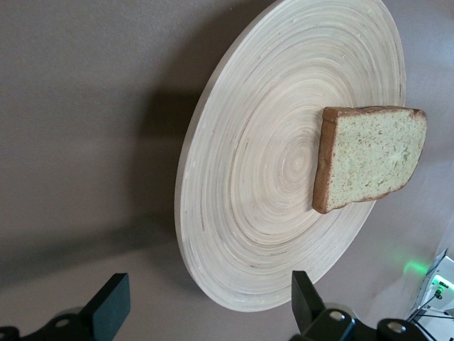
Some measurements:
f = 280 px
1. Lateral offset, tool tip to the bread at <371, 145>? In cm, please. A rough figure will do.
Should be 17 centimeters to the right.
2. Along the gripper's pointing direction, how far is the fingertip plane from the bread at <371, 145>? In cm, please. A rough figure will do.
14 centimeters along the approach axis.
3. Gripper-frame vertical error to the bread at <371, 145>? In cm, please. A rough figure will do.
It's 8 centimeters up in the gripper's frame.
